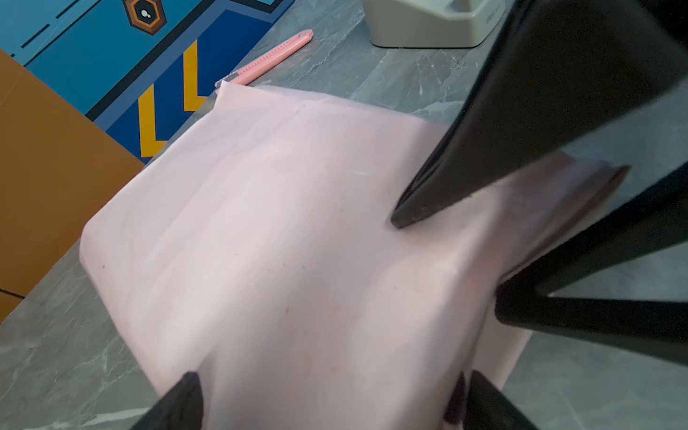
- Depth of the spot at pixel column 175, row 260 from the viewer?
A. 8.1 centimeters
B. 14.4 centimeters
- B. 14.4 centimeters
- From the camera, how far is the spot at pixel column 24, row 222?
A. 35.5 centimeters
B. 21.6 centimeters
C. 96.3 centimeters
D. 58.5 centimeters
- A. 35.5 centimeters
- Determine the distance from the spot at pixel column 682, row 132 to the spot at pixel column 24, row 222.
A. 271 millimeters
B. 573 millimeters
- B. 573 millimeters
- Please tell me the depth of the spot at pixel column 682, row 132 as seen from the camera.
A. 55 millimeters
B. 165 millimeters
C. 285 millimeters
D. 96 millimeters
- B. 165 millimeters
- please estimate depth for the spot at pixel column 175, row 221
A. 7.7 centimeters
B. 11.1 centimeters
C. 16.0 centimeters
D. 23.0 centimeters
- C. 16.0 centimeters
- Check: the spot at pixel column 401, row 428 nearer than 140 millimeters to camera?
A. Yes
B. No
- A. Yes
